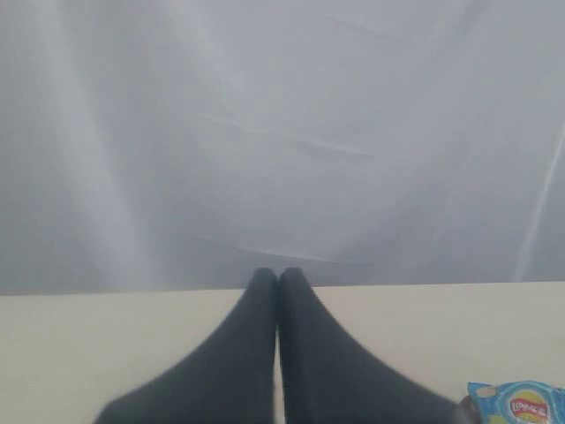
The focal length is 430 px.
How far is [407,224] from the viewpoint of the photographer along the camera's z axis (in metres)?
0.972

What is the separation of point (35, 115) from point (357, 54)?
558mm

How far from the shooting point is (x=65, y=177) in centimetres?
75.9

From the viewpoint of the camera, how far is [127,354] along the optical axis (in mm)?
542

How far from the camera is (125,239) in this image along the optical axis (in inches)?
32.80

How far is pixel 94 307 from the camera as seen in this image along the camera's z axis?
0.613m

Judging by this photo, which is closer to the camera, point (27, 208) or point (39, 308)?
point (39, 308)

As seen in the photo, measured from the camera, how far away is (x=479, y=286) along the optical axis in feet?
2.762

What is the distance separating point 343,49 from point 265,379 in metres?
0.788

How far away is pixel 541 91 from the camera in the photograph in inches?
35.62

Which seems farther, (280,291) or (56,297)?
(56,297)

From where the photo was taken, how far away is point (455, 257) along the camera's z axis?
1.035 meters

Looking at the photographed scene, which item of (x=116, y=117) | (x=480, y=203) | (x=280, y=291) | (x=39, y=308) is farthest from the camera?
(x=480, y=203)

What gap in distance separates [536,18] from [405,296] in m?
0.585

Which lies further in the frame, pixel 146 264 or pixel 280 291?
pixel 146 264

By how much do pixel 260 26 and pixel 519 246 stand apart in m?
0.806

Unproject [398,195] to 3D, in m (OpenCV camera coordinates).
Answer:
(0.253, 0.006, 0.937)

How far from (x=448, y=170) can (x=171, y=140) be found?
579mm

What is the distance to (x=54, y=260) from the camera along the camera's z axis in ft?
2.650

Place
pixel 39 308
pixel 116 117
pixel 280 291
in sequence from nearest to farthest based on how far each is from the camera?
pixel 280 291, pixel 39 308, pixel 116 117

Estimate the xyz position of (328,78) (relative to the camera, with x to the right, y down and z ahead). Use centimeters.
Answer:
(8.9, -21.2, 80.5)

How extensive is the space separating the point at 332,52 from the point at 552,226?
2.320ft

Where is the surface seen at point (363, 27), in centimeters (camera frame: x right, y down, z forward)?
(14.7, -29.5, 78.1)
